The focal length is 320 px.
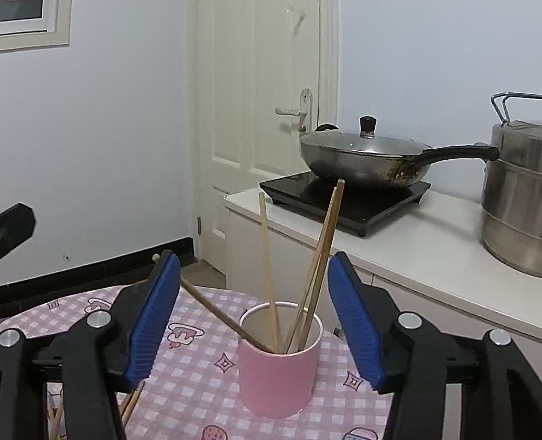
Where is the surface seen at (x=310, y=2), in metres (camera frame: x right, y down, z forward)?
(0.150, -0.753, 0.949)

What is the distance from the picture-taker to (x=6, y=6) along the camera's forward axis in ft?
2.94

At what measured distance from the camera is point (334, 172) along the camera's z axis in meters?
0.65

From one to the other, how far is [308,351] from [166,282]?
0.670 ft

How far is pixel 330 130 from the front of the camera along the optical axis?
32.69 inches

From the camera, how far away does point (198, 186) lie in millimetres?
1798

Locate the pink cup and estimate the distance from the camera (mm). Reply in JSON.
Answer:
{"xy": [279, 370], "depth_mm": 268}

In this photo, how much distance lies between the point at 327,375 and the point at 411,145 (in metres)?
0.57

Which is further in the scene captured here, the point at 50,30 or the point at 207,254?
the point at 207,254

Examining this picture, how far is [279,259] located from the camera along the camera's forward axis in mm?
649

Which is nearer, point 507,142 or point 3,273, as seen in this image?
point 507,142

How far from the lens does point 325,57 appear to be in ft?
3.22

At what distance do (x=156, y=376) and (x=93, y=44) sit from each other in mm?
1539

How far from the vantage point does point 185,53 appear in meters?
1.56

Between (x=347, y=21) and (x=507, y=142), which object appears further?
(x=347, y=21)

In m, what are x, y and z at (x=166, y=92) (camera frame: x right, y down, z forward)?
(-0.559, -0.672, 1.578)

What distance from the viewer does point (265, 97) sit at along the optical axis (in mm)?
1243

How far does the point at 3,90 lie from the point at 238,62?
113.1cm
